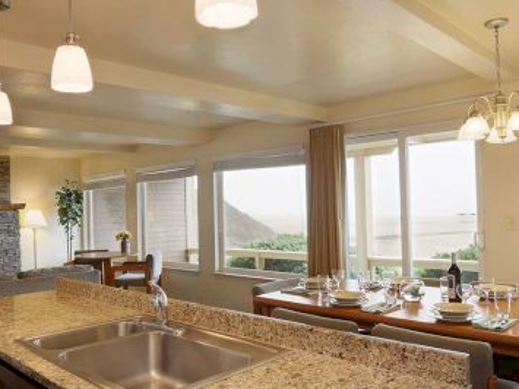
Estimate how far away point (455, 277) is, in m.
2.758
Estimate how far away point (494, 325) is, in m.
2.207
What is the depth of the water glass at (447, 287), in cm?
277.1
